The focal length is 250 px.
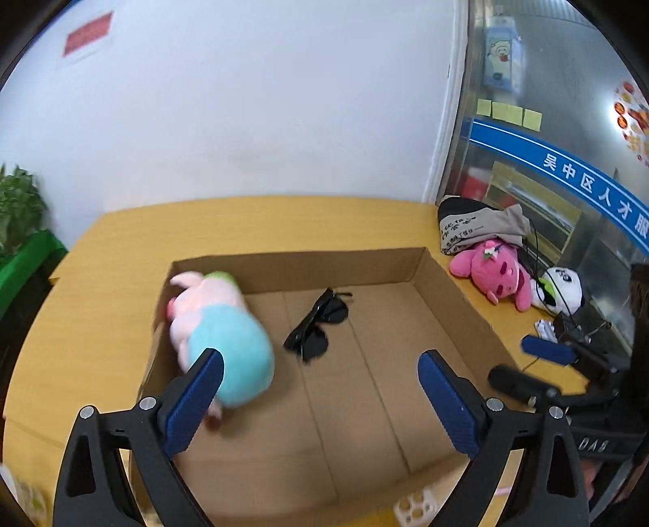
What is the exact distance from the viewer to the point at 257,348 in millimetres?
231

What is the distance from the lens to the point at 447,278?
39.6 cm

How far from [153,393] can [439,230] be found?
34.37 inches

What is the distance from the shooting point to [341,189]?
2.943 ft

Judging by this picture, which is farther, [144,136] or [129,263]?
[144,136]

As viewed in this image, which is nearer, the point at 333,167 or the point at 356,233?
the point at 356,233

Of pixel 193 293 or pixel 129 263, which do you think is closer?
pixel 193 293

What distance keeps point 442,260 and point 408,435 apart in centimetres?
49.0

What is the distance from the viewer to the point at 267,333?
35.5 centimetres

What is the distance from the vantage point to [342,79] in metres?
0.63

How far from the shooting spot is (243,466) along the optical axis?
200 mm

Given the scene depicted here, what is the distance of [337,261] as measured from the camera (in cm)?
42.1

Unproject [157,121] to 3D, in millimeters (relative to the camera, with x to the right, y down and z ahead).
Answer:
(-522, -503, 549)

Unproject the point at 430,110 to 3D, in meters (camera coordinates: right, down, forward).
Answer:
(0.439, -0.672, 0.754)

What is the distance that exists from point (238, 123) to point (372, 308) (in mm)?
685

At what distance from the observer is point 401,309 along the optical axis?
43.2 centimetres

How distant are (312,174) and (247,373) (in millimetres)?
768
